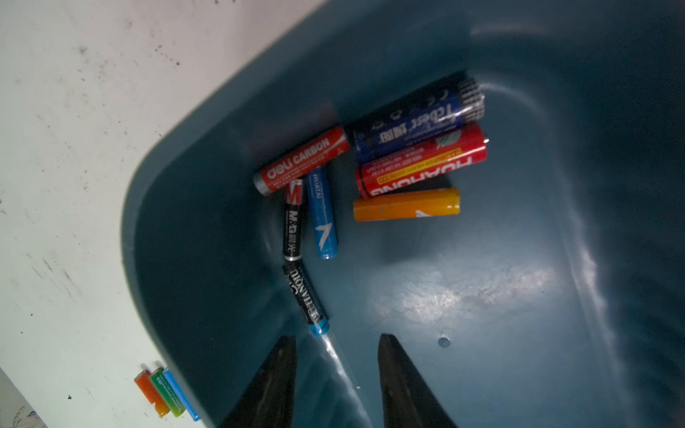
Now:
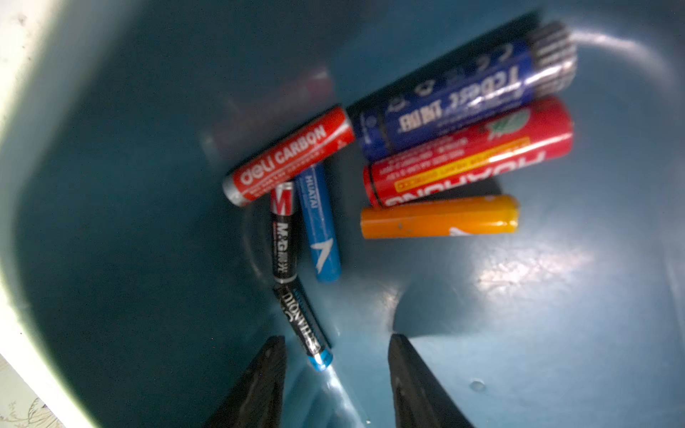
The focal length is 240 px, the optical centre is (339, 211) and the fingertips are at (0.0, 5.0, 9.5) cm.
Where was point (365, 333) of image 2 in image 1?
[355, 303]
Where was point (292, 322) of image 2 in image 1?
[296, 294]
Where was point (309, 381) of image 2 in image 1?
[309, 349]
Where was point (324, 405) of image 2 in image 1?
[321, 371]
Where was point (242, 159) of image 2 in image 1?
[269, 160]
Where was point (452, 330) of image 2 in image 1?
[422, 293]
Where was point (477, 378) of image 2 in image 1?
[443, 334]
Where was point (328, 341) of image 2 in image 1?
[325, 313]
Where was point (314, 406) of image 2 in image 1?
[312, 372]
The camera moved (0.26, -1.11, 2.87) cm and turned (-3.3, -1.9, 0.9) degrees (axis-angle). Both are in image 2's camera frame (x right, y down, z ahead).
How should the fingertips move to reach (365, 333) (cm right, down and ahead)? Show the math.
In image 1: (355, 303)
Lens distortion: small
Corrected for the turn = (355, 303) rotated by (3.3, 1.9, -0.9) degrees = (364, 287)
Shift in y = 287 - 333 = -46 px
Pixels from centre = 287 - 211 = 76 px
Depth = (focal length * move down - pixels from centre * move ahead) / shift = (240 * (-1.11) - 76 * 2.87) / (-46) = (-266.4 - 218.12) / (-46) = -484.52 / (-46) = 10.5 cm
Right of the camera ~ 1.1 cm
Down from the camera ~ 5.0 cm
Offset = (right, down, depth) - fingertips = (1.1, 5.0, 10.5) - (0.0, 5.0, 9.5) = (1.1, 0.0, 1.0) cm
Would closing now pinch that exact spot? maybe
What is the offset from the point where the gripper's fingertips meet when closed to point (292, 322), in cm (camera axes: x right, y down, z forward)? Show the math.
In image 1: (296, 294)
Lens distortion: small
Corrected for the turn = (296, 294) rotated by (3.3, 1.9, -0.9) degrees = (306, 279)
Shift in y = 279 - 322 = -43 px
Pixels from centre = 279 - 211 = 68 px
Depth = (focal length * move down - pixels from centre * move ahead) / shift = (240 * (-1.11) - 68 * 2.87) / (-43) = (-266.4 - 195.16) / (-43) = -461.56 / (-43) = 10.7 cm
Right of the camera ~ -2.1 cm
Down from the camera ~ 4.7 cm
Offset = (right, down, depth) - fingertips = (-2.1, 4.7, 10.7) - (0.0, 5.0, 9.5) = (-2.1, -0.3, 1.2) cm
Would closing now pinch that exact spot? maybe
